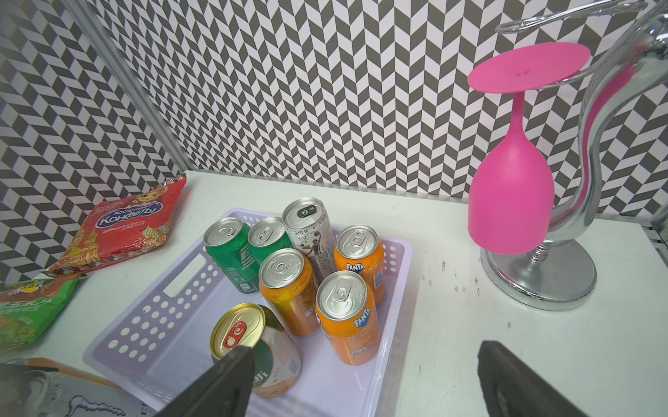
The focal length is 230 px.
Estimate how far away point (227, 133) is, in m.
0.617
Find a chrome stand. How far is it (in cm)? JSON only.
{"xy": [550, 283], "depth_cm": 32.6}
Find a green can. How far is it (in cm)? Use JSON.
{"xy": [226, 236], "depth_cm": 32.8}
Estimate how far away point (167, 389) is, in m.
0.307
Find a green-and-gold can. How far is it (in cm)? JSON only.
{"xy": [249, 326], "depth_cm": 23.5}
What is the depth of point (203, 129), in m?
0.638
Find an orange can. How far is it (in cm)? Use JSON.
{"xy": [346, 304], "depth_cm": 23.5}
